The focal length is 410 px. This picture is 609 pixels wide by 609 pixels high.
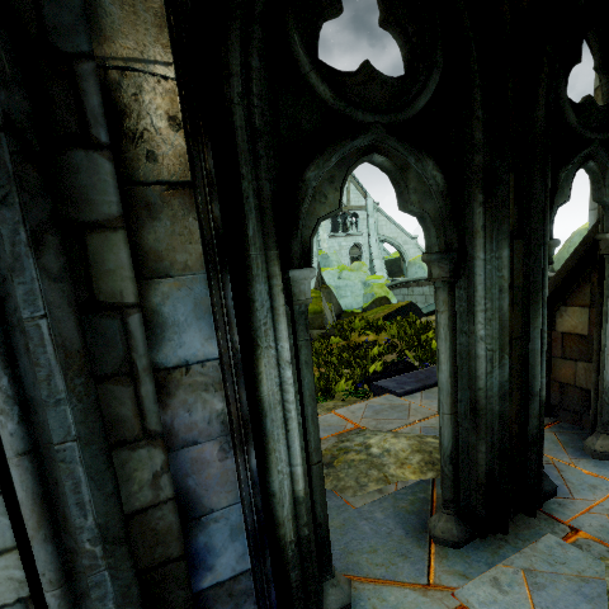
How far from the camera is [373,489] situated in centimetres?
379

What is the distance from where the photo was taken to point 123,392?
1.46m

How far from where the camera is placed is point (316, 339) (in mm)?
11724

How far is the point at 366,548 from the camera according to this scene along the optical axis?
3.00m

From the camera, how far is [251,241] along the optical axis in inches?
77.8

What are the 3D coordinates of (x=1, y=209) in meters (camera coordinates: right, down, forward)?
(-0.93, -0.28, 1.29)

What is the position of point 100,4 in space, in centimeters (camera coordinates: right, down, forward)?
(-66, -97, 143)

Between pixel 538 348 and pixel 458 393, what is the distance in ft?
2.32

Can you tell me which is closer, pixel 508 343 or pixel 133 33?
pixel 133 33

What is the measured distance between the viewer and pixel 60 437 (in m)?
1.37

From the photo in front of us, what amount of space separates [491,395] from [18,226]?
2906mm

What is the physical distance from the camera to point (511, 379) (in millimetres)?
3057

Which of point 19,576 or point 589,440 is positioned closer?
point 19,576

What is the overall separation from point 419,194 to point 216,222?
1438mm

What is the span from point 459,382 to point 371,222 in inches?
1324

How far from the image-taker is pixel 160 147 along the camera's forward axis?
1530mm

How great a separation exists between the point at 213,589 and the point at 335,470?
2.58m

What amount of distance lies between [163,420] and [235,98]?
1434mm

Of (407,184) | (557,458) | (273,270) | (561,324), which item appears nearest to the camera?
(273,270)

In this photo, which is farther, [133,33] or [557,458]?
[557,458]

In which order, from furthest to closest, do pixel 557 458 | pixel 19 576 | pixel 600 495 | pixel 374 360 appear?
pixel 374 360 → pixel 557 458 → pixel 600 495 → pixel 19 576

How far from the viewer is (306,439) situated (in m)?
2.35

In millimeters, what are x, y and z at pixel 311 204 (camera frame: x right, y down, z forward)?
(40, -533, 2285)
